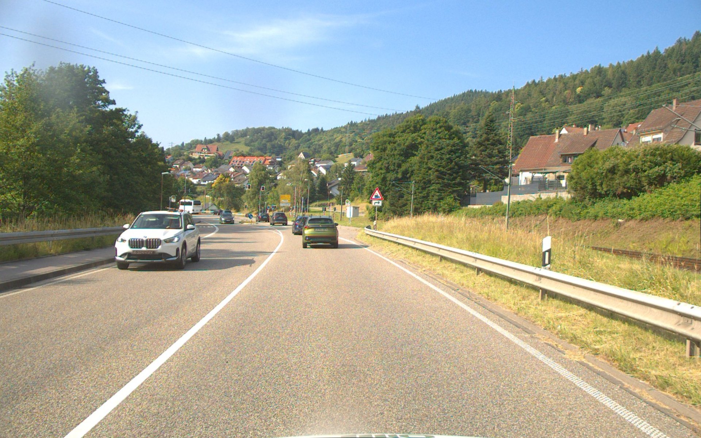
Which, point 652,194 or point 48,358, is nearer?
point 48,358

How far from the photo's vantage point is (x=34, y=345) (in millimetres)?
6826

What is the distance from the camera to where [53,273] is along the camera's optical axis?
1450 centimetres

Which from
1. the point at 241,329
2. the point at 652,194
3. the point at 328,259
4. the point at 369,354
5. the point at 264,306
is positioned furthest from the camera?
the point at 652,194

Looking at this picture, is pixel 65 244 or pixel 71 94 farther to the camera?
pixel 71 94

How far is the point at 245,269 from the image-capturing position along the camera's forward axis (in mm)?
16913

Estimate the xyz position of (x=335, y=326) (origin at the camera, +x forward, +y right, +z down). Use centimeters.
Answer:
(826, -29, 149)

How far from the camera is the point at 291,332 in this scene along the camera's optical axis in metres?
7.82

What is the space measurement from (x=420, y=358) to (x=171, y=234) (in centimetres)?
1272

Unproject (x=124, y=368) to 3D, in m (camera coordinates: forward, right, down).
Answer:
(5.88, -2.31, 1.45)

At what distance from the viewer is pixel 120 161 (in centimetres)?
5284

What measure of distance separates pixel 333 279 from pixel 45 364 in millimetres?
8822

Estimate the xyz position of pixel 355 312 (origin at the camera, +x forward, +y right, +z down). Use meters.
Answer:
(9.42, -0.01, 1.48)

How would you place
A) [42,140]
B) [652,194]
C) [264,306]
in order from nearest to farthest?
[264,306] < [42,140] < [652,194]

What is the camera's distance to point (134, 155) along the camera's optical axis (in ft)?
181

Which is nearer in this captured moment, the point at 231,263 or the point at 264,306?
the point at 264,306

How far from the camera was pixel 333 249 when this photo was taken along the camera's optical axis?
1059 inches

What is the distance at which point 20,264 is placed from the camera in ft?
50.8

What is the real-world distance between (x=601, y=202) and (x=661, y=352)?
52.5m

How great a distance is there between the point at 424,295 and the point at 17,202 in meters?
25.6

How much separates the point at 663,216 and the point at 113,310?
1733 inches

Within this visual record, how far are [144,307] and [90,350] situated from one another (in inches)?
128

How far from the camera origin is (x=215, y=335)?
7.55 m
